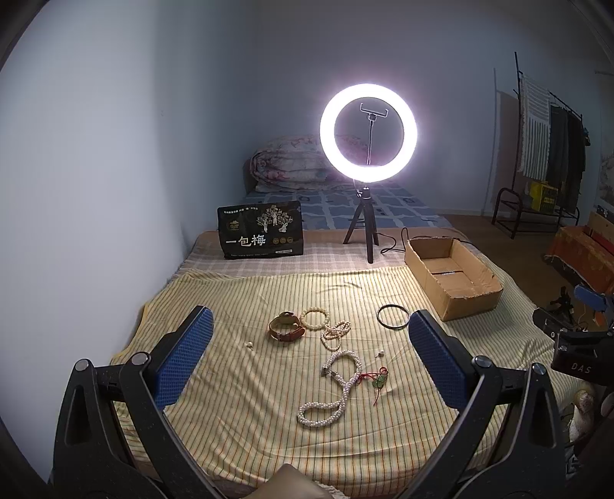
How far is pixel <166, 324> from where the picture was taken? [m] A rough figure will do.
0.40 m.

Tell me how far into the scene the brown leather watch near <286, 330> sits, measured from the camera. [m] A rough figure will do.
0.42 m.

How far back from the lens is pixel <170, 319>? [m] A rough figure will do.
0.42 m.

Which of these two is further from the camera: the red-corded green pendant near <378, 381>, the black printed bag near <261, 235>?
The black printed bag.

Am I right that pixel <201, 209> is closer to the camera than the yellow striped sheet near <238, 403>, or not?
No.

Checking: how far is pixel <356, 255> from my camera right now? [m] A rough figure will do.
0.67 m.

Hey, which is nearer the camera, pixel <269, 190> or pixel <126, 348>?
Pixel <126, 348>.

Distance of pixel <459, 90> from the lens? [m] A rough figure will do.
1.42 m.

